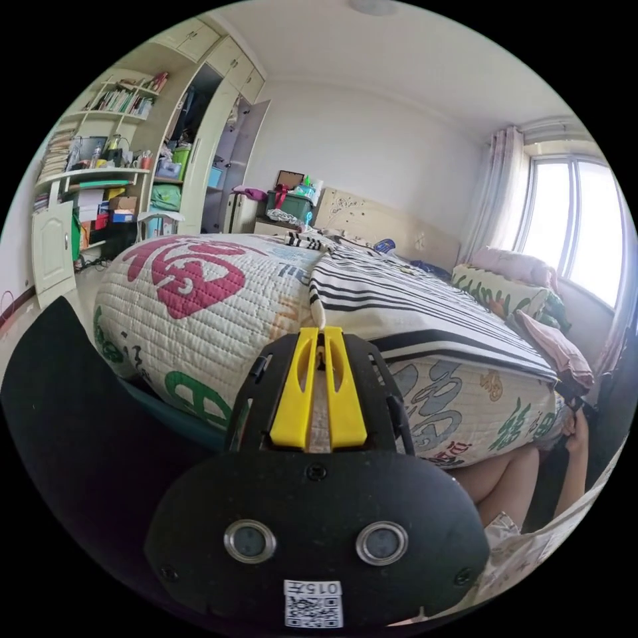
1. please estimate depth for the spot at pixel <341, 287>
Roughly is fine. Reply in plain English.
Roughly 31 cm.
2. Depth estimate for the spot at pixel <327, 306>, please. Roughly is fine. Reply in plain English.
Its depth is about 26 cm.
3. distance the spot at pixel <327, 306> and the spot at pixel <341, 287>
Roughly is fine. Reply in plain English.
I'd say 7 cm.
